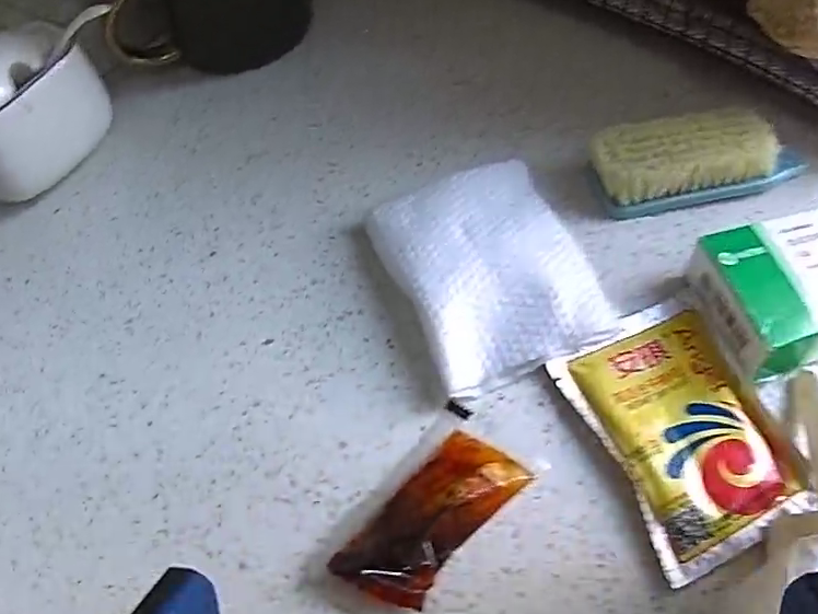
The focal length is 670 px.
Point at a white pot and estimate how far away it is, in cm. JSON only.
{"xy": [25, 111], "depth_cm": 24.6}
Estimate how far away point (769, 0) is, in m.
0.253
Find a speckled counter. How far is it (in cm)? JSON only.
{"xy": [156, 351], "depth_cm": 25.3}
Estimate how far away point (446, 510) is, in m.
0.217
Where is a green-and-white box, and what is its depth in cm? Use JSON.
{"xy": [769, 297], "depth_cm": 24.1}
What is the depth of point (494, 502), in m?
0.221
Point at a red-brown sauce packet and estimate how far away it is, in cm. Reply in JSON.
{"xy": [430, 521], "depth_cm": 21.6}
